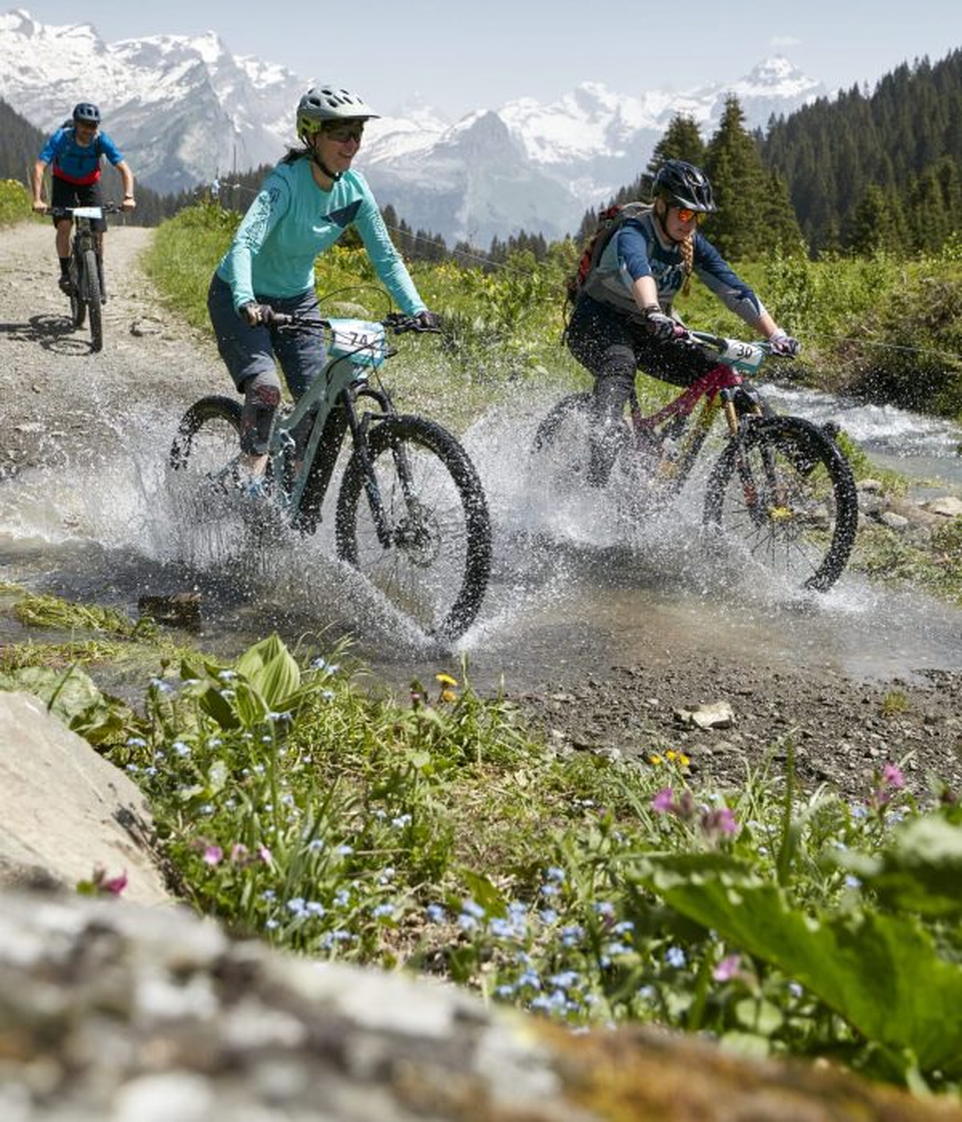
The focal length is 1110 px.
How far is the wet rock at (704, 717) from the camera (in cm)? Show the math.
Edges: (676, 718), (732, 709)
Real size ≈ 23.9 cm
Size in pixels = √((732 - 676)² + (718 - 709)²) = 57 px
Depth = focal length · real size / size in pixels = 1110 · 23.9 / 57 = 465.4 cm
